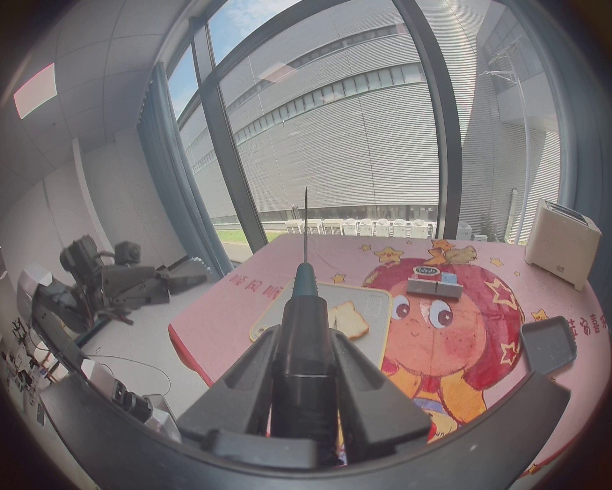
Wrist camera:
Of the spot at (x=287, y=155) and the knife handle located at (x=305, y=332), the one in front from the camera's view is the knife handle located at (x=305, y=332).
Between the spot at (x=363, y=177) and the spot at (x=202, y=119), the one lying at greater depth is the spot at (x=202, y=119).
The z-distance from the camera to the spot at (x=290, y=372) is 0.060 meters.
